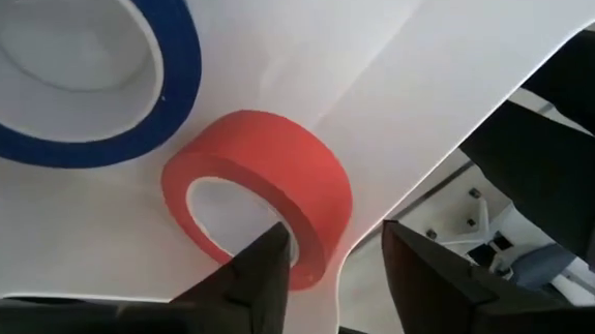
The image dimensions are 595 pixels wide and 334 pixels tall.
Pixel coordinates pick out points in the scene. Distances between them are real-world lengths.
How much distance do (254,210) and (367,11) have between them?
88mm

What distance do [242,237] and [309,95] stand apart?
6.6 centimetres

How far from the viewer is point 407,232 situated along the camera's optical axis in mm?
93

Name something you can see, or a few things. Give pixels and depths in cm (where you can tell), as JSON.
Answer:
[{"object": "red tape roll", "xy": [265, 186], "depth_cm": 9.0}, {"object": "blue tape roll", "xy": [95, 79]}]

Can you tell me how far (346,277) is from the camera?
86.47 inches

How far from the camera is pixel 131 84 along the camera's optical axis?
0.093 m

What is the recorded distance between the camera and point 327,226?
0.098 m

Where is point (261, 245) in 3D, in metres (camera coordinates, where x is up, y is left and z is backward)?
(-0.020, 0.009, -0.085)

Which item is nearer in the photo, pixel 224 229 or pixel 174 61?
pixel 174 61

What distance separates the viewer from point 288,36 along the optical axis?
0.125 m

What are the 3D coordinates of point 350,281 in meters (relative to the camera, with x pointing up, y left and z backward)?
(-0.776, -0.356, -2.238)

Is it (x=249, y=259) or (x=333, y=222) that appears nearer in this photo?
(x=249, y=259)

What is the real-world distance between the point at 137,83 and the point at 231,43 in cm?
3.9

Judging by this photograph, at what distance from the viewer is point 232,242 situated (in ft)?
0.393

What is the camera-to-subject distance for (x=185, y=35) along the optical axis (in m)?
0.080

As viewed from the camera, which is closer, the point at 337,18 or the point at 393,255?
the point at 393,255

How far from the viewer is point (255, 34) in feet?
0.392

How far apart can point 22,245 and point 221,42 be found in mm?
82
